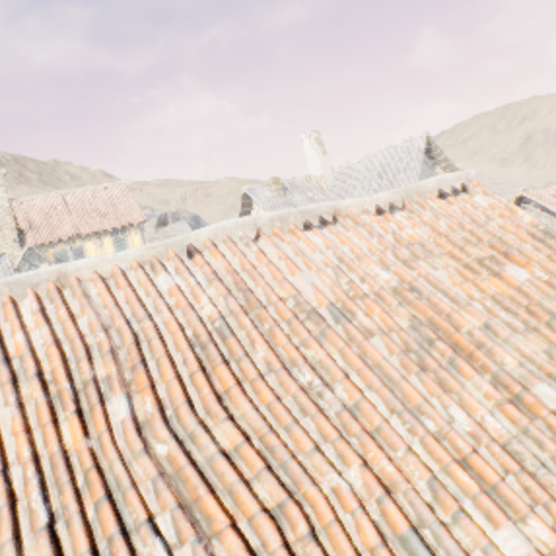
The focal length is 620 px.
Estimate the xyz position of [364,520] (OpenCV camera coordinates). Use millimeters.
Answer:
(461, 1371, 3979)

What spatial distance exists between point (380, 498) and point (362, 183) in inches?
1183

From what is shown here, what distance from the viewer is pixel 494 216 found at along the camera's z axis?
7.03 m

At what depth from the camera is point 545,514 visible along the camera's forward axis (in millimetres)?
4332

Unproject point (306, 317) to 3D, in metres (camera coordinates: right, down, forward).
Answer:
(0.20, 0.30, 5.31)

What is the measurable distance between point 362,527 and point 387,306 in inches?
82.5

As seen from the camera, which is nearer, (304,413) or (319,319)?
(304,413)

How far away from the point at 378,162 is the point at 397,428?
29544 millimetres

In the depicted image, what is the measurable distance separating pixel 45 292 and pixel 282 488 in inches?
95.7

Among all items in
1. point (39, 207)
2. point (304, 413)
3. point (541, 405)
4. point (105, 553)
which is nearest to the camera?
point (105, 553)

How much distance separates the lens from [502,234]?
6779mm

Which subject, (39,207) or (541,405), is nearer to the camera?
(541,405)

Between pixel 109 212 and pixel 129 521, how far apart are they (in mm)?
32894

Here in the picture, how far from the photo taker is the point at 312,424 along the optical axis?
449cm

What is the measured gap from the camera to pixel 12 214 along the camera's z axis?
3320 cm

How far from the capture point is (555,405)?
508 centimetres

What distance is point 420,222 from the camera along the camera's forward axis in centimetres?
682

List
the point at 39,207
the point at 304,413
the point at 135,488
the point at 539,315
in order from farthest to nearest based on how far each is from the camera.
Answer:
the point at 39,207 → the point at 539,315 → the point at 304,413 → the point at 135,488

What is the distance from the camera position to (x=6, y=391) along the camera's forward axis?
163 inches

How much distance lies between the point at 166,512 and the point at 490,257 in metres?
4.11

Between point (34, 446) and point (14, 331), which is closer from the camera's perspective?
point (34, 446)

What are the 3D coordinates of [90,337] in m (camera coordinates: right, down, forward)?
(-1.45, 0.44, 4.71)

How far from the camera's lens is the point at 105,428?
13.4 ft
